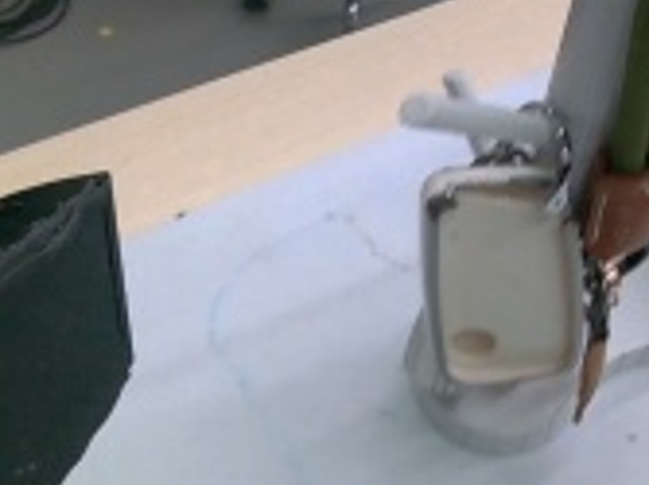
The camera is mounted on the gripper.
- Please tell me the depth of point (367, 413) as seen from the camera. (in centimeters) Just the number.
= 30.0
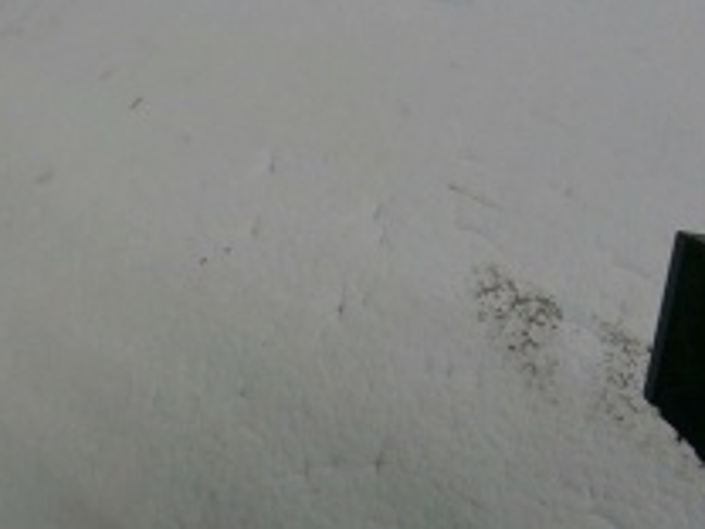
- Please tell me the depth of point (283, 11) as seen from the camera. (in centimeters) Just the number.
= 21.1
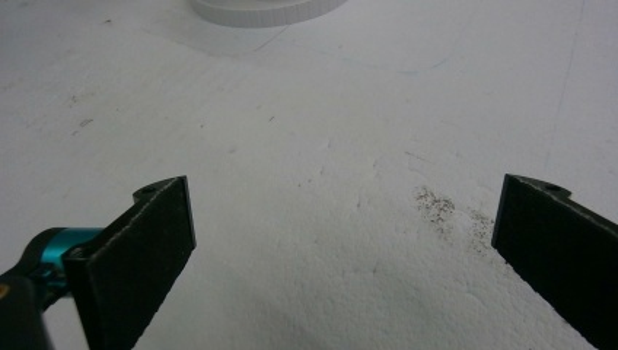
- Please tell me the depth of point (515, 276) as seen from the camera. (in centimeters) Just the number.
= 12.9
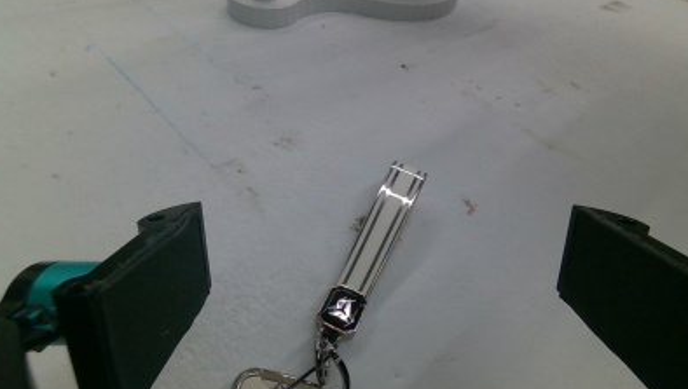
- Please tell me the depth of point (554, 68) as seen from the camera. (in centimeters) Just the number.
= 33.1
